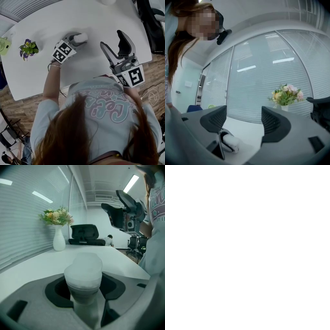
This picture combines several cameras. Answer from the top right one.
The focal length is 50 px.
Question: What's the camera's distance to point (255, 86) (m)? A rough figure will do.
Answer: about 0.55 m

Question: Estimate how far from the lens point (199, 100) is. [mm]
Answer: about 1453 mm

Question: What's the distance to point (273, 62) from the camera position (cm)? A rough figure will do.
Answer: about 54 cm

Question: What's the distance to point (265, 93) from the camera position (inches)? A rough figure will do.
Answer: about 19 in

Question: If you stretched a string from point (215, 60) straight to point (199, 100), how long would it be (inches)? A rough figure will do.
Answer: about 74 in

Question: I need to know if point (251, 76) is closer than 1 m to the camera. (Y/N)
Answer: Y

